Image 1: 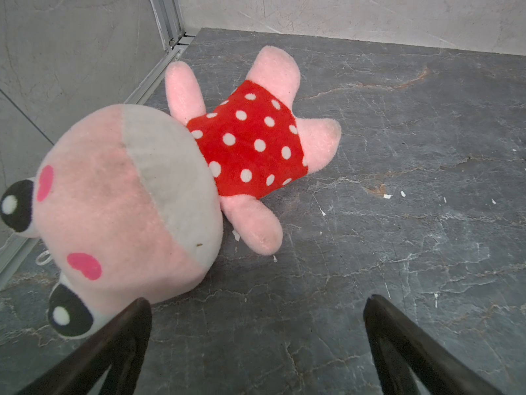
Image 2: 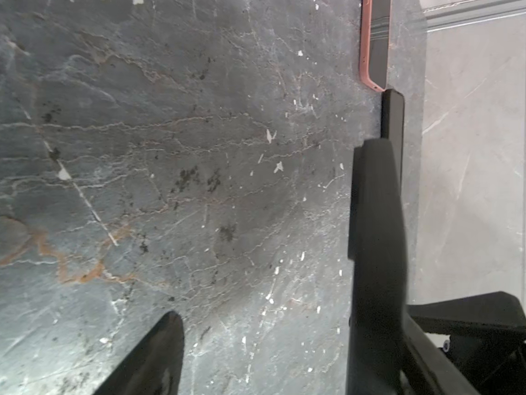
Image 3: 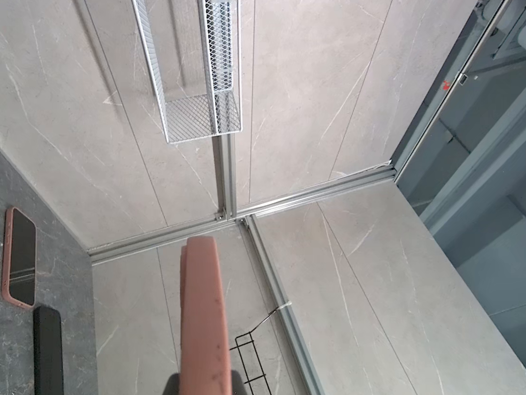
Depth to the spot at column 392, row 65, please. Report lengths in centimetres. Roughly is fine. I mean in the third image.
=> 75
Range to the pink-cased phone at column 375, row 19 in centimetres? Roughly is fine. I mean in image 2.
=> 33
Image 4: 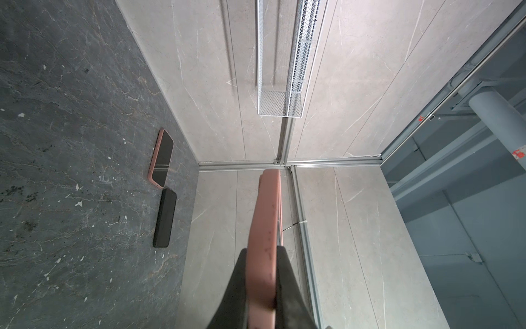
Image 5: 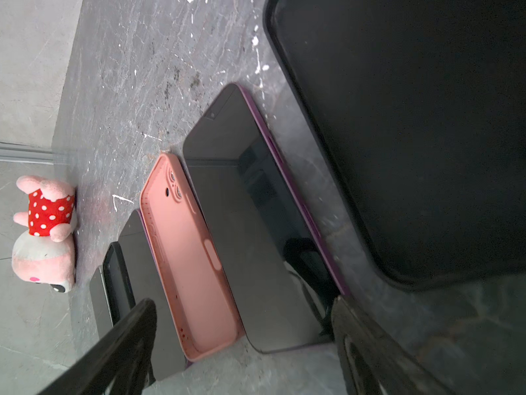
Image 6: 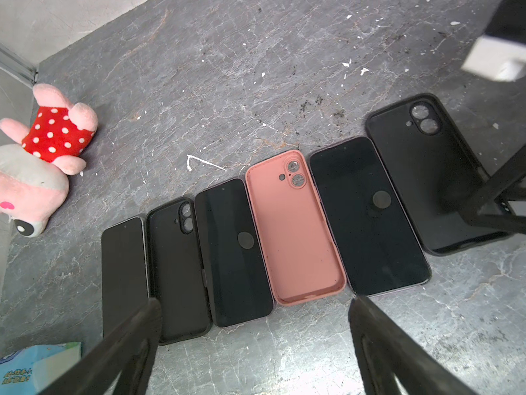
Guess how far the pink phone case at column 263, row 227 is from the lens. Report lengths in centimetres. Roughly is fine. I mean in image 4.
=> 8
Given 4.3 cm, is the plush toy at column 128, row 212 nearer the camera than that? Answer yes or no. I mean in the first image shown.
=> no
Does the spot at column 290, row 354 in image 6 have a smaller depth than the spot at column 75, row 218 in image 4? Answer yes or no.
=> yes
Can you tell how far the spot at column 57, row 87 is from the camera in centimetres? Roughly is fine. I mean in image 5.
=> 48
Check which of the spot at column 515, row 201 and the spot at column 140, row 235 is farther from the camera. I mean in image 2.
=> spot at column 515, row 201
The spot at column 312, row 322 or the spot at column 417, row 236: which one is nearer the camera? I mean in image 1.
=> spot at column 312, row 322
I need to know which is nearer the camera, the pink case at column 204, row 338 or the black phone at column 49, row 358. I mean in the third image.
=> pink case
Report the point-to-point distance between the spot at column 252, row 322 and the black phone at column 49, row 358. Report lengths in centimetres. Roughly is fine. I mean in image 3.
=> 48
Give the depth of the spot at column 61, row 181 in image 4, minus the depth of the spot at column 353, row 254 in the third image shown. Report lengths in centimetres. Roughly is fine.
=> -68
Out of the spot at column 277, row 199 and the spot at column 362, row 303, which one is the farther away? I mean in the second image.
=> spot at column 277, row 199
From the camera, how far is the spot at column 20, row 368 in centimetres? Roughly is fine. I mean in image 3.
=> 40
